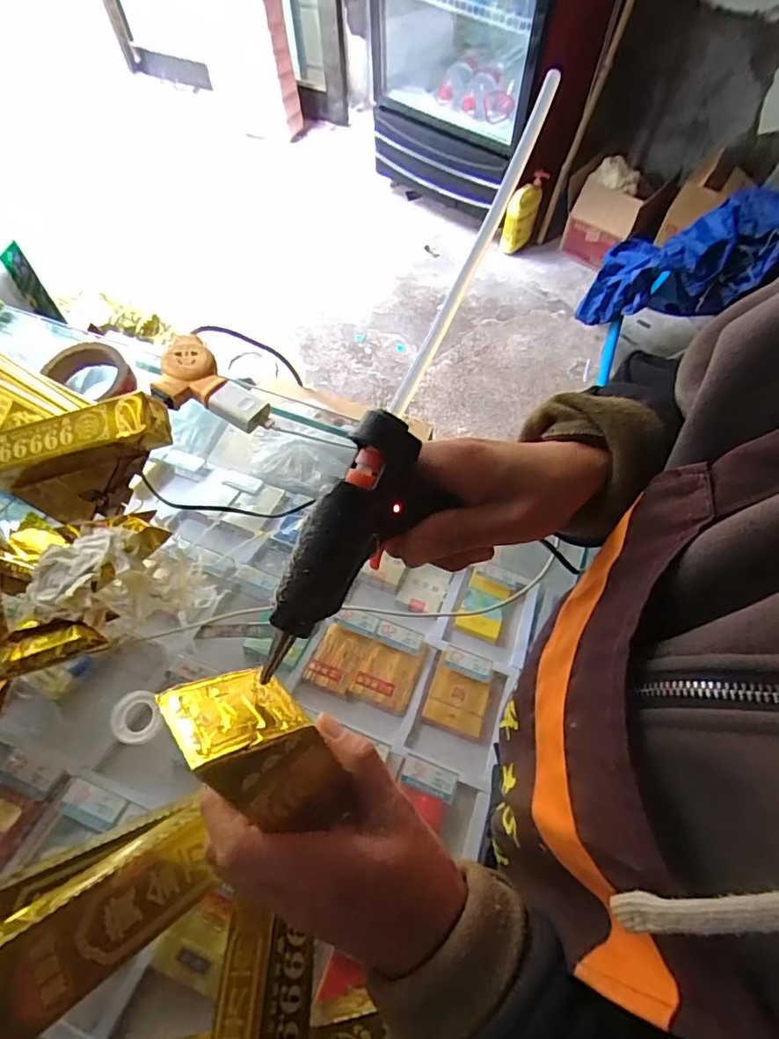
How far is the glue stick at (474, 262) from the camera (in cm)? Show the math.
Endpoints: (559, 71), (396, 416)
True size ≈ 18.4 cm
Size in pixels = √((559 - 396)² + (416 - 71)²) = 382 px
Focal length ≈ 540 px
Distance = focal length · true size / size in pixels = 540 · 18.4 / 382 = 26.0 cm
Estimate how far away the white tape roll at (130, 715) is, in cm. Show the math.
Endpoints: (135, 690), (135, 745)
True size ≈ 4.7 cm
Size in pixels = 745 - 690 = 55 px
Distance = focal length · true size / size in pixels = 540 · 4.7 / 55 = 46.1 cm
